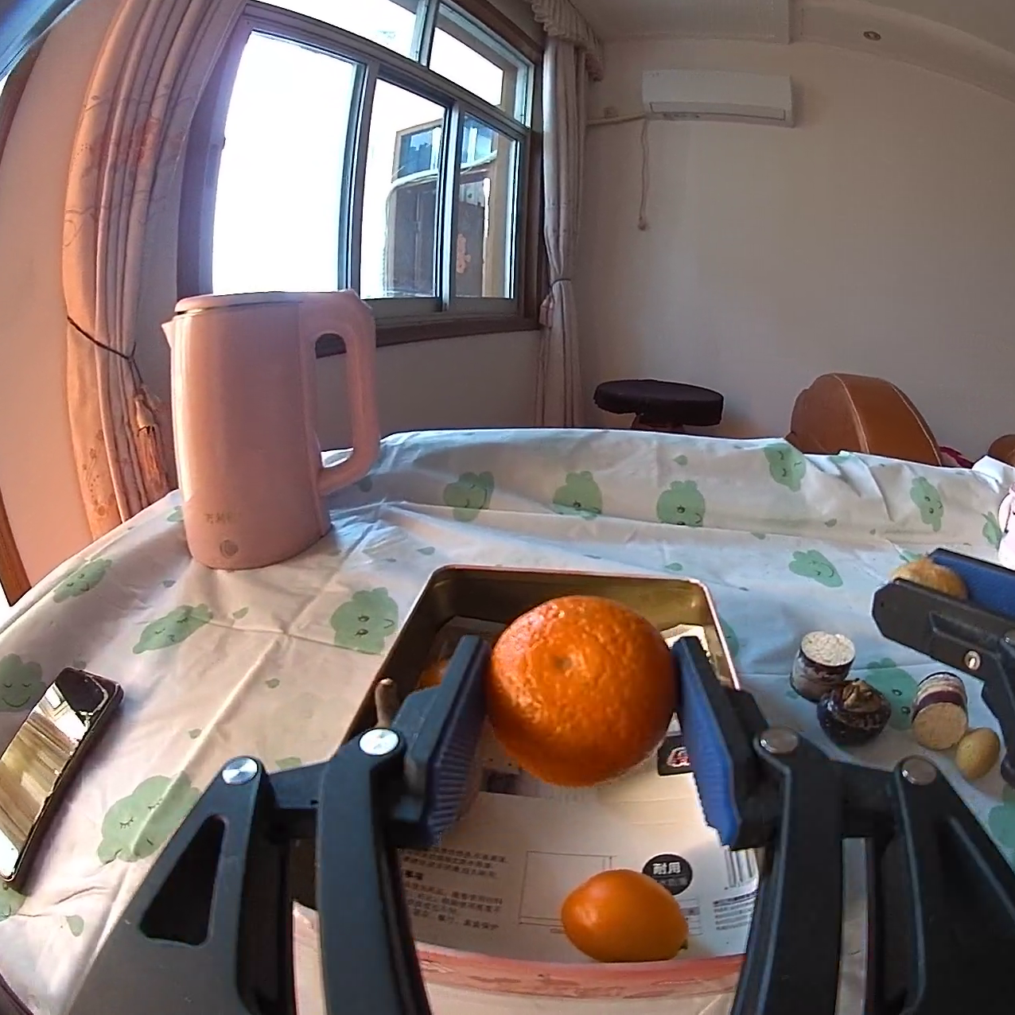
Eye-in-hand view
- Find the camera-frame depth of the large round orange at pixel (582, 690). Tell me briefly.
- Depth: 9.6 centimetres.
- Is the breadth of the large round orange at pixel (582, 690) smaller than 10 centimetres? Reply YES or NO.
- YES.
